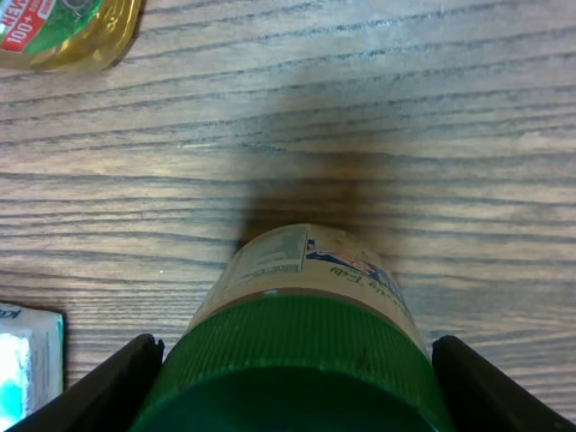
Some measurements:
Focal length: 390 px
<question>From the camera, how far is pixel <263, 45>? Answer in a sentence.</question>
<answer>The range from the camera to pixel <263, 45> is 13.0 cm.</answer>
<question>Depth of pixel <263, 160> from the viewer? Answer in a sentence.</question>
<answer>The camera depth at pixel <263, 160> is 13.9 cm.</answer>
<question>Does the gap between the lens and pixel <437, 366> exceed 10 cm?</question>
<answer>no</answer>
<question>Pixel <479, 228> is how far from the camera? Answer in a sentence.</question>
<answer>Seen from the camera, pixel <479, 228> lies at a depth of 13.5 cm.</answer>
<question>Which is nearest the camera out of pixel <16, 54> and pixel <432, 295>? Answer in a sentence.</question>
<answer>Of pixel <432, 295> and pixel <16, 54>, the one nearer the lens is pixel <16, 54>.</answer>
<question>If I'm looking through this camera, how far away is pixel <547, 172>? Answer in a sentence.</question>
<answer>By my estimate, pixel <547, 172> is 12.8 cm from the camera.</answer>
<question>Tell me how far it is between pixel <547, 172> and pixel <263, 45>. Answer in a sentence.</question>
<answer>Pixel <547, 172> and pixel <263, 45> sit about 10.6 cm from each other.</answer>
